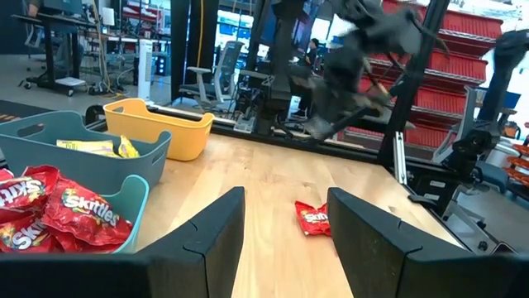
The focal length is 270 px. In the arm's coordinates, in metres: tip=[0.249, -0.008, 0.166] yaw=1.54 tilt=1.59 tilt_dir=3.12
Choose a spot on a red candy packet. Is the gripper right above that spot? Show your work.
Red candy packet: at (312, 219)
Spot straight below the gripper: below the image
Error right in the image ≈ 0.091 m
Error up in the image ≈ 0.261 m
Image right, in the arm's axes = (cos(yaw), sin(yaw)) = (cos(1.54), sin(1.54)) = (0.031, 1.000)
Image up, in the arm's axes = (-sin(yaw), cos(yaw)) = (-1.000, 0.031)
Move = error right * image right + error up * image up = 0.091 * (0.031, 1.000) + 0.261 * (-1.000, 0.031) = (-0.258, 0.099) m
Target = tip + move = (0.249, -0.008) + (-0.258, 0.099) = (-0.009, 0.091) m
Length of the move = sqrt((-0.258)^2 + 0.099^2) = 0.276 m
Lined up (within 0.02 m)? 0.276 >= 0.02, so no
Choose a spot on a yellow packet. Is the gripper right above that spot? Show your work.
Yellow packet: at (127, 151)
Spot straight below the gripper: below the image
Error right in the image ≈ -0.207 m
Error up in the image ≈ 0.287 m
Image right, in the arm's axes = (cos(yaw), sin(yaw)) = (cos(1.54), sin(1.54)) = (0.031, 1.000)
Image up, in the arm's axes = (-sin(yaw), cos(yaw)) = (-1.000, 0.031)
Move = error right * image right + error up * image up = -0.207 * (0.031, 1.000) + 0.287 * (-1.000, 0.031) = (-0.293, -0.198) m
Target = tip + move = (0.249, -0.008) + (-0.293, -0.198) = (-0.044, -0.206) m
Length of the move = sqrt((-0.293)^2 + (-0.198)^2) = 0.354 m
Lined up (within 0.02 m)? 0.354 >= 0.02, so no
